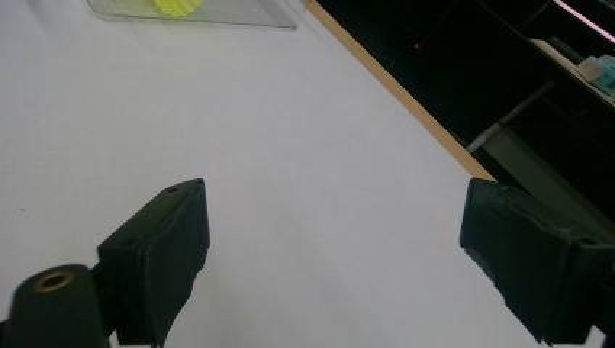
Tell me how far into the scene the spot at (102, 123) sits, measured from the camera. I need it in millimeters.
about 212 mm
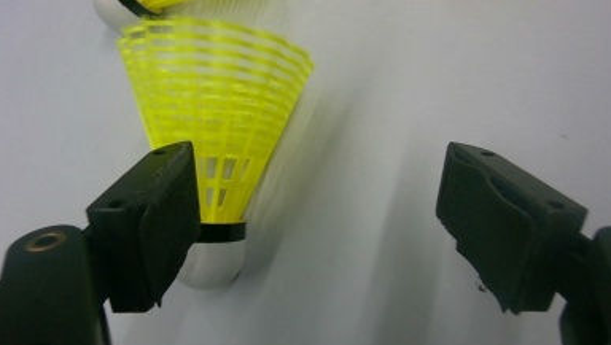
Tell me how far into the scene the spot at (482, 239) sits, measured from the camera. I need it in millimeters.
about 83 mm
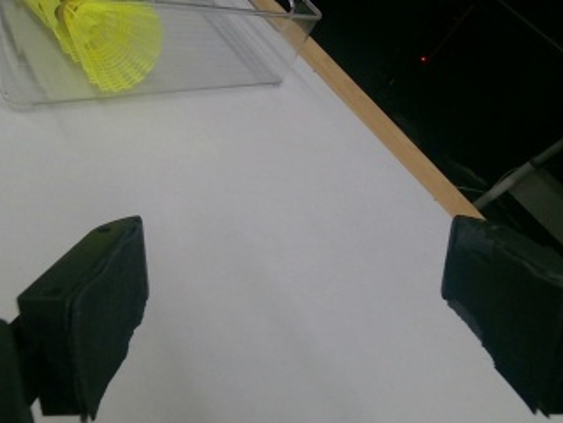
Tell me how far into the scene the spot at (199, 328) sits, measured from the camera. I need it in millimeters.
about 202 mm
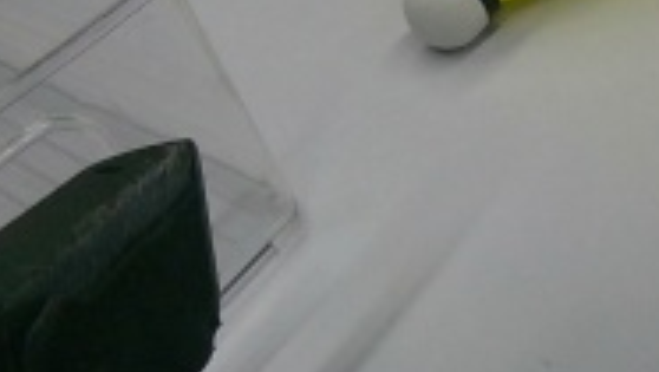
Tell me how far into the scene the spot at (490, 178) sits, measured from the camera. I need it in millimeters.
about 198 mm
